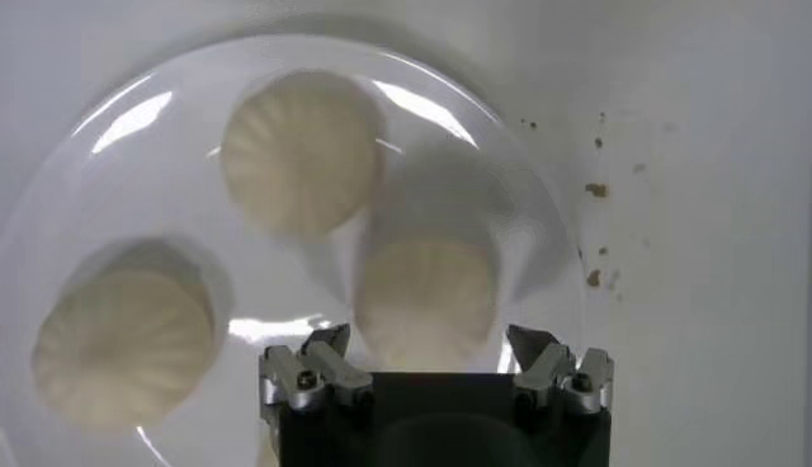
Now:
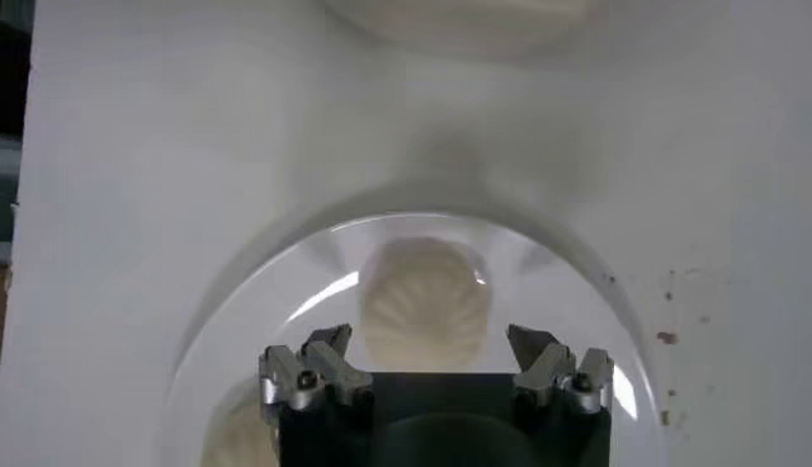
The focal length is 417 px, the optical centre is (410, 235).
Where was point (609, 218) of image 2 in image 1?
[528, 55]
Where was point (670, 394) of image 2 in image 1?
[601, 252]
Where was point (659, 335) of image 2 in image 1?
[587, 187]
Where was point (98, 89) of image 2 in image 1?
out of view
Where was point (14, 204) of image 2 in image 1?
out of view
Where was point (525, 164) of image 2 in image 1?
out of view
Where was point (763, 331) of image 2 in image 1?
[703, 180]
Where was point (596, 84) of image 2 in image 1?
out of view
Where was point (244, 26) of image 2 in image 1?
out of view
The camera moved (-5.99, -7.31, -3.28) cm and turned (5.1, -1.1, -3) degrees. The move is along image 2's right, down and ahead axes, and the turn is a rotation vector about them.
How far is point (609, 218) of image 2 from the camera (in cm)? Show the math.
Match in image 1: (528, 55)
Lens distortion: small
Without the rotation = (528, 55) rotated by (-5.1, 1.1, 3) degrees = (541, 103)
Parallax in y = 103 − 218 = -115 px
Pixels from centre = 103 − 235 = -132 px
Depth = (focal length × move down − pixels from centre × move ahead) ÷ parallax = (417 × (-7.31) − (-132) × (-3.28)) ÷ (-115) = (-3048.27 − 432.96) ÷ (-115) = -3481.23 ÷ (-115) = 30.3 cm
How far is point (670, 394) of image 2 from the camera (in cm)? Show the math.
Match in image 1: (601, 252)
Lens distortion: small
Without the rotation = (601, 252) rotated by (-5.1, 1.1, 3) degrees = (610, 300)
Parallax in y = 300 − 394 = -94 px
Pixels from centre = 300 − 235 = 65 px
Depth = (focal length × move down − pixels from centre × move ahead) ÷ parallax = (417 × (-7.31) − 65 × (-3.28)) ÷ (-94) = (-3048.27 − (-213.2)) ÷ (-94) = -2835.07 ÷ (-94) = 30.2 cm
